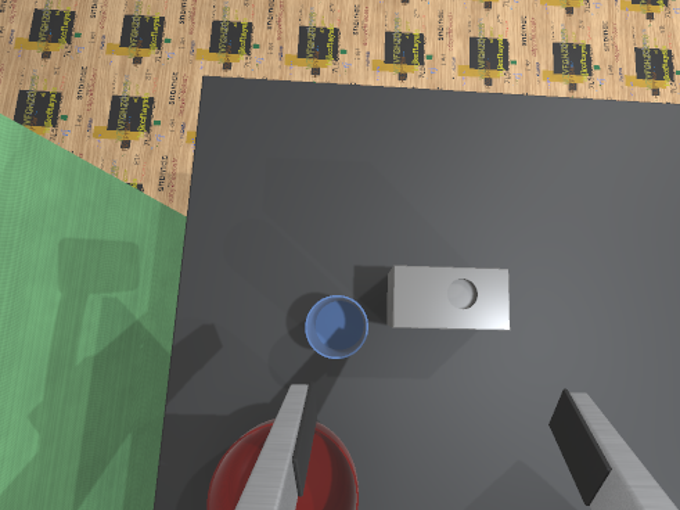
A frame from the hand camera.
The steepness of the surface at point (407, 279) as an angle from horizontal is 0 degrees.
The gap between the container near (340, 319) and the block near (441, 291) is 13 mm.
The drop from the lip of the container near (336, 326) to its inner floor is 28 mm.
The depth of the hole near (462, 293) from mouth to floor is 4 mm.
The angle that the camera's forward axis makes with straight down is 10 degrees.
